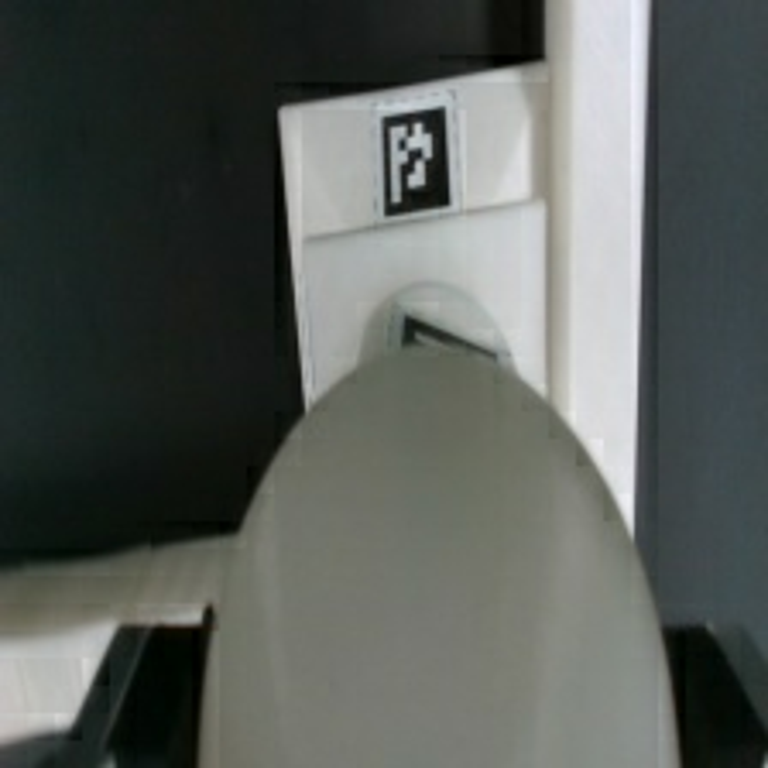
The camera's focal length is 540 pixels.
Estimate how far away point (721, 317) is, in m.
0.191
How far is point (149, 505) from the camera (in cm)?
20.6
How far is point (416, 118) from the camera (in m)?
0.168
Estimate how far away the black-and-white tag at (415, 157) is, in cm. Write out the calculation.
Actual size ~ 2.5 cm
Edges: (375, 157), (457, 157)
Size in the image = 457 - 375 = 82 px
Depth = focal length * actual size / size in the image = 540 * 2.5 / 82 = 16.5 cm
